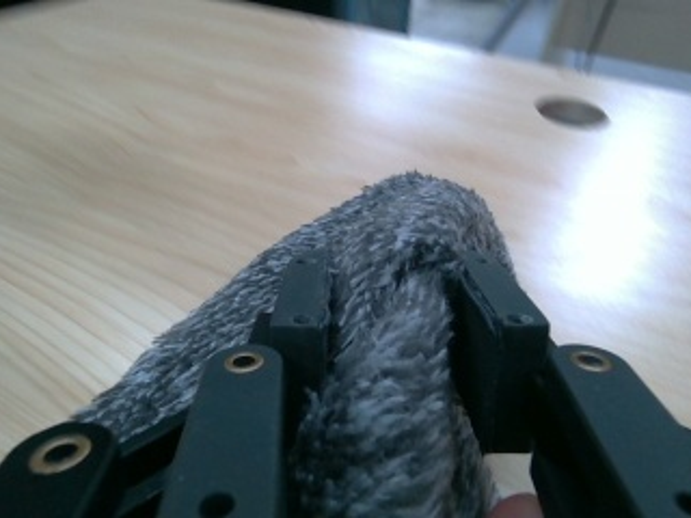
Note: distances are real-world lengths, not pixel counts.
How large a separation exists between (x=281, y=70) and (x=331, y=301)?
34.8 centimetres

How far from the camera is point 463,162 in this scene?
0.938 ft

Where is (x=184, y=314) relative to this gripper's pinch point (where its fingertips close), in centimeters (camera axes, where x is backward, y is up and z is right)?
(-8.3, -1.4, -7.7)

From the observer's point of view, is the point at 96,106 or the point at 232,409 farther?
the point at 96,106

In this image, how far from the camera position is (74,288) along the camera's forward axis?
0.676 feet

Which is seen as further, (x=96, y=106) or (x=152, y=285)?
(x=96, y=106)

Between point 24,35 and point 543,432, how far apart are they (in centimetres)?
55.5

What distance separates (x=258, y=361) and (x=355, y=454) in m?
0.020

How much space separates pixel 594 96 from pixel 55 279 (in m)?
0.384

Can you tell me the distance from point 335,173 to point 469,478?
0.705ft

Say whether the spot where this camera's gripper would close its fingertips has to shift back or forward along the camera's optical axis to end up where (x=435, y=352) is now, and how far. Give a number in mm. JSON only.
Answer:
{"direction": "back", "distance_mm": 34}

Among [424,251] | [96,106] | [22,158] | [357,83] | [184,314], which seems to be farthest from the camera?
[357,83]

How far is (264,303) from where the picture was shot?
0.111 meters

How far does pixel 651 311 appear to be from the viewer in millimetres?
199

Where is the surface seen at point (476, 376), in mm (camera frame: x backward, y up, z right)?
(-81, -20, 23)

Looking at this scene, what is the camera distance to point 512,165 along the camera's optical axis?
0.285 metres

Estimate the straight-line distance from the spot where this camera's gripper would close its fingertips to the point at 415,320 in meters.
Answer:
0.032

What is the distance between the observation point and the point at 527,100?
0.353 metres

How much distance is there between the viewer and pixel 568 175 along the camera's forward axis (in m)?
0.277

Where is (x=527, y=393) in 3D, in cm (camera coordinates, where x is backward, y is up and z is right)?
(-7.5, -2.2, 3.0)

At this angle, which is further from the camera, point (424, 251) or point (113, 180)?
point (113, 180)

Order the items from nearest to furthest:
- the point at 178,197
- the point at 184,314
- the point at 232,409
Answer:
the point at 232,409 → the point at 184,314 → the point at 178,197

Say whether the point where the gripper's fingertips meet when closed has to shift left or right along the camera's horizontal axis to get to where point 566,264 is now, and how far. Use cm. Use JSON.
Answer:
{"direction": "right", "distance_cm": 9.5}

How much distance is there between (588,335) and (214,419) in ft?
0.571

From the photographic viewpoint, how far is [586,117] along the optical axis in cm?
33.5

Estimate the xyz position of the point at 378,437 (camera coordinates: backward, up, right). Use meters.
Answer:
(-0.069, -0.026, 0.005)

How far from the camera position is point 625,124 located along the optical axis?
0.328 m
